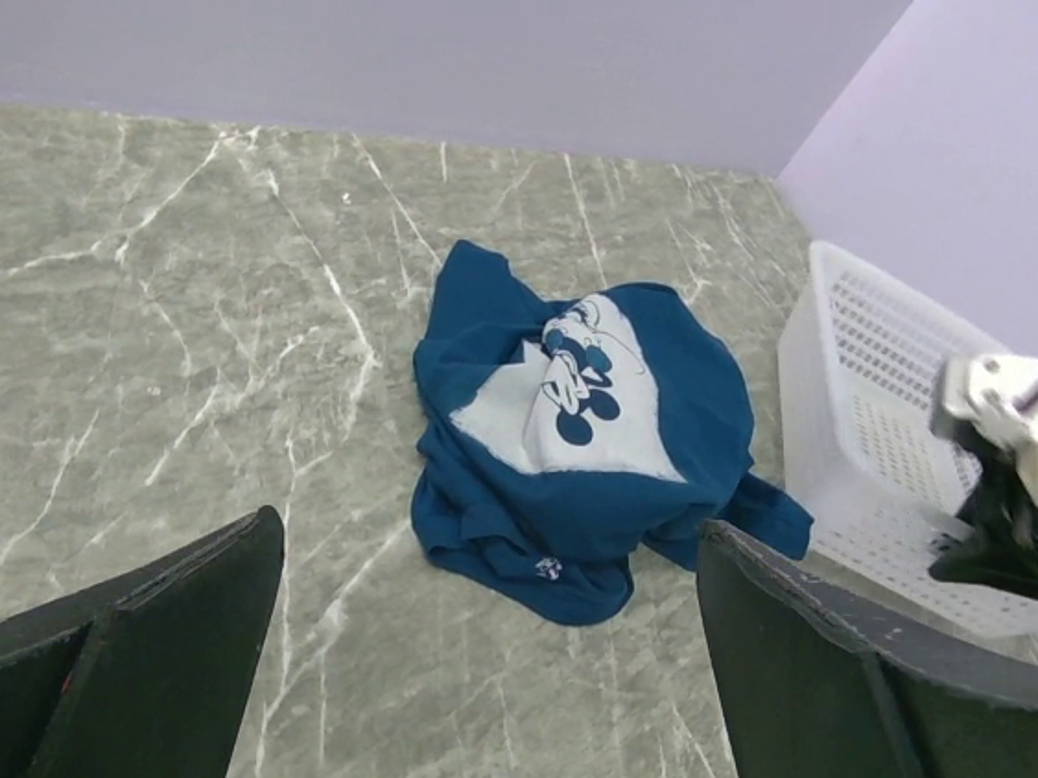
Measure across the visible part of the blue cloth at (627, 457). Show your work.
Real span ≈ 26.0 cm
Endpoints: (426, 413), (782, 492)
Apparent span = sqrt((782 - 426)^2 + (492 - 413)^2) = 365 px
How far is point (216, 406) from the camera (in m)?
0.455
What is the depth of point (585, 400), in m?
0.472
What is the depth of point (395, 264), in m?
0.588
